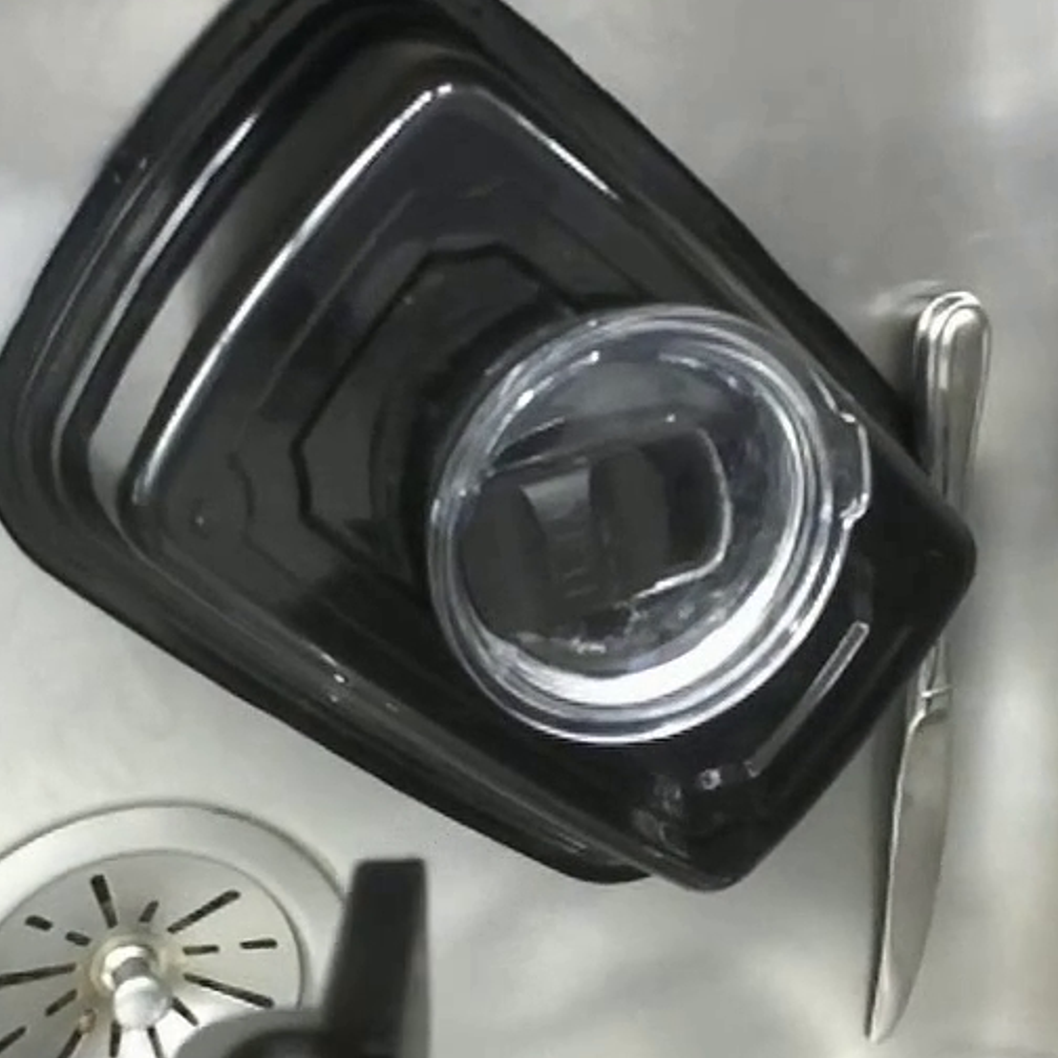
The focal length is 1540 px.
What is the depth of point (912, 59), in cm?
35.0
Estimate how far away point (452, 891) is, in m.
0.400
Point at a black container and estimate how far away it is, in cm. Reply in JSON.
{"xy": [389, 196], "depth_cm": 26.9}
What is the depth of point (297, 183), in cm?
26.6
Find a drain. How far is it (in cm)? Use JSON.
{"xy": [137, 930], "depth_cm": 36.8}
